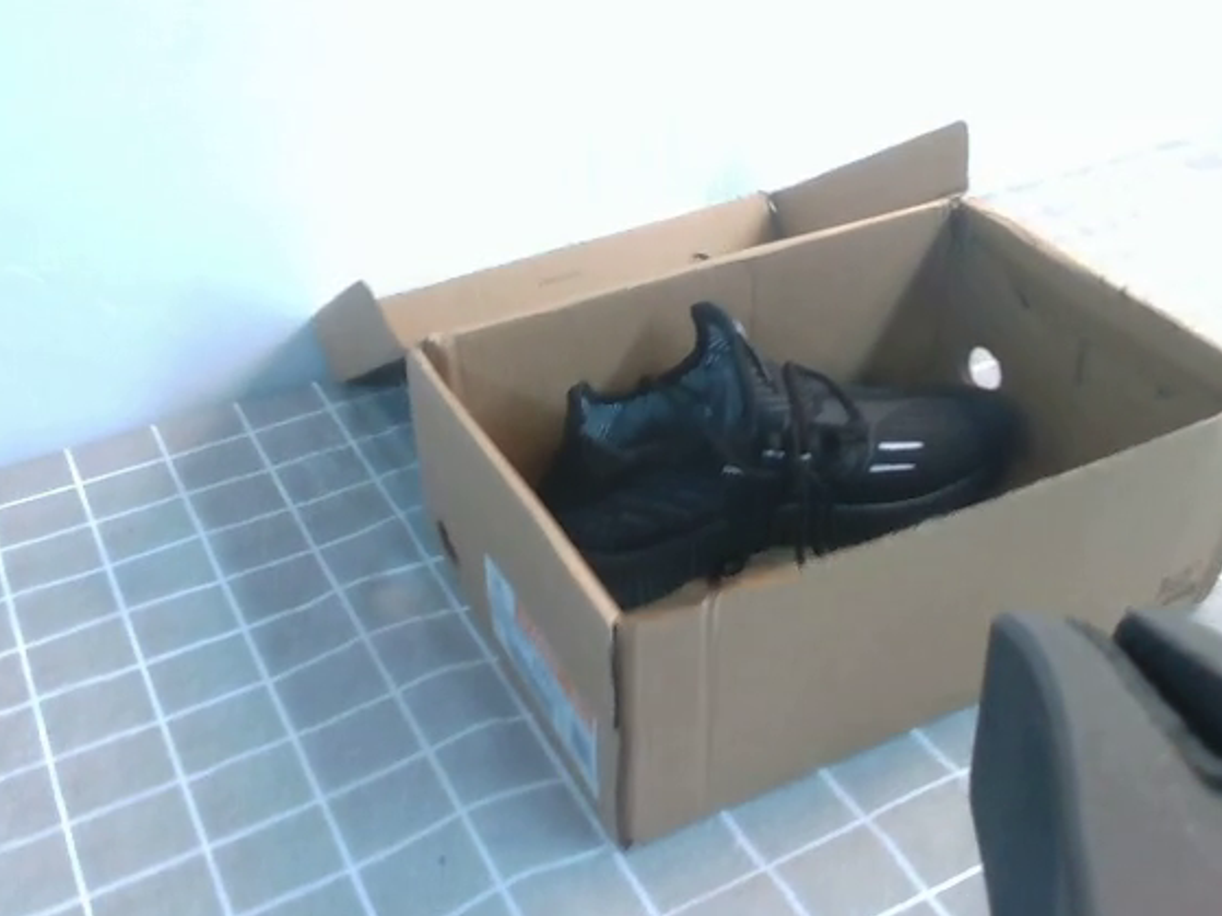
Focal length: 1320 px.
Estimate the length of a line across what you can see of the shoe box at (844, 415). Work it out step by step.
Actual span ~ 34.1 cm
Endpoints: (459, 582), (1127, 293)
Span in pixels = sqrt((1127 - 459)**2 + (582 - 293)**2) = 728 px
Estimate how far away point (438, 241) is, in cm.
80.9
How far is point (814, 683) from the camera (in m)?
0.51
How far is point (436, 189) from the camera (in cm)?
78.8
